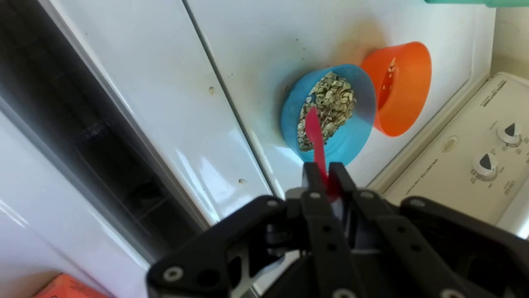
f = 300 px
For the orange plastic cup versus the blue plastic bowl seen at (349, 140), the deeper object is the orange plastic cup.
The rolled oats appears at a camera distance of thirty-five centimetres.
